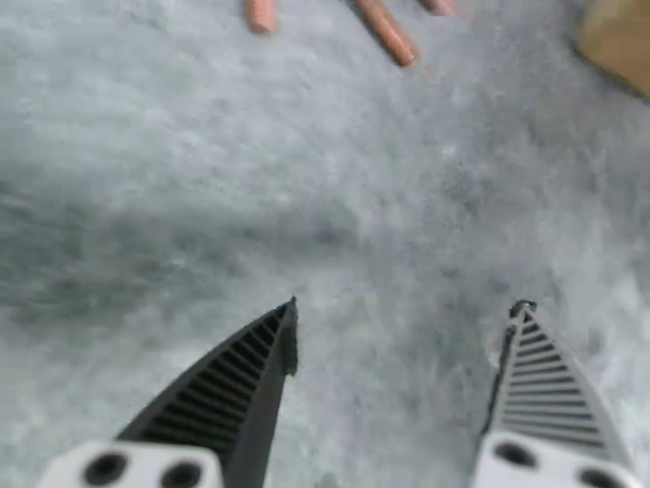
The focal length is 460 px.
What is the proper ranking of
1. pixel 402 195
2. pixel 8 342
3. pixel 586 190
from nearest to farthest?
pixel 8 342 → pixel 402 195 → pixel 586 190

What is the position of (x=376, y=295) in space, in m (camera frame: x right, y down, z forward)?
(0.020, 0.020, 0.173)

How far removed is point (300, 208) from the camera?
172mm

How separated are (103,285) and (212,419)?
85 mm

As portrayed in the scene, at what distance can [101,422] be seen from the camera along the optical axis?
145 mm

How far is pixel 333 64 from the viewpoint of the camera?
185 millimetres

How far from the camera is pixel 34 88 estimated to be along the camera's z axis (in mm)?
156

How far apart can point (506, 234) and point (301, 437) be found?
0.373 feet

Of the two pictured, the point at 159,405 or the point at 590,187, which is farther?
the point at 590,187

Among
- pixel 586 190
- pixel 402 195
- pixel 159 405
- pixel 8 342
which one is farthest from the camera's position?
pixel 586 190

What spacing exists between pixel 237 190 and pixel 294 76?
5.2 centimetres

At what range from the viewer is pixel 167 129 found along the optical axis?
0.17 meters

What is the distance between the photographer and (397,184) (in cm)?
18.2

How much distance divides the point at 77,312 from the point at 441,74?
16.7 cm

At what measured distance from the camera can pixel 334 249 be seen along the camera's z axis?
172 millimetres

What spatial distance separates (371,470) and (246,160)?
12.0 centimetres

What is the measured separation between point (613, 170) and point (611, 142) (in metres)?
0.01

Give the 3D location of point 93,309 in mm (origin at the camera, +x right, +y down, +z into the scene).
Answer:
(-75, 22, 150)

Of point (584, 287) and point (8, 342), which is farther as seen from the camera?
point (584, 287)

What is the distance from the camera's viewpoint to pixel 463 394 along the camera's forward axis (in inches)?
6.83

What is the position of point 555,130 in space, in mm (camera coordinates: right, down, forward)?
(103, -50, 205)

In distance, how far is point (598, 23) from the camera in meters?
0.20

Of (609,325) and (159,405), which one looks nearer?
(159,405)
